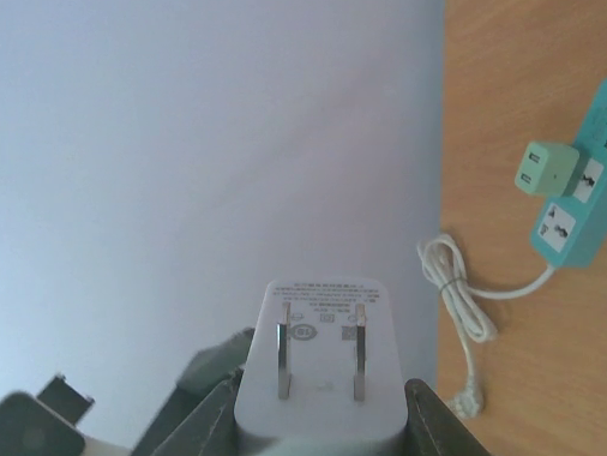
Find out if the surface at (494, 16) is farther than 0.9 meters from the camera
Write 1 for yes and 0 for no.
0
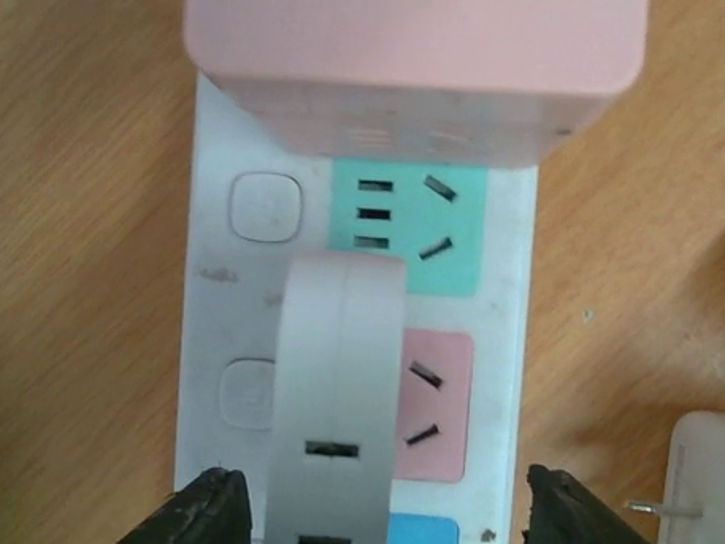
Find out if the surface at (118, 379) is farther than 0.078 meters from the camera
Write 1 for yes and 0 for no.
1
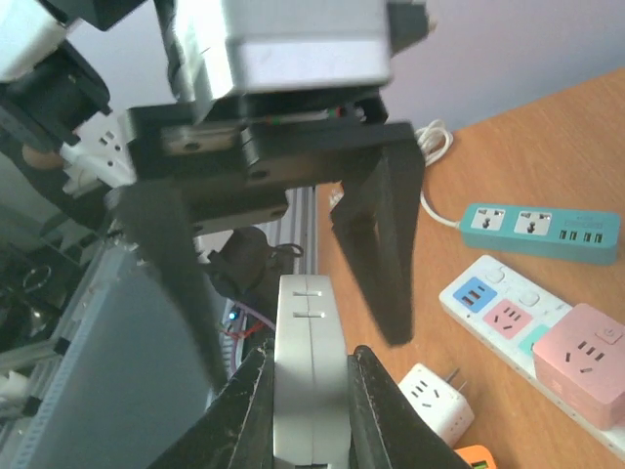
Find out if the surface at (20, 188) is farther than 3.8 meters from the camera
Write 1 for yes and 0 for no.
0
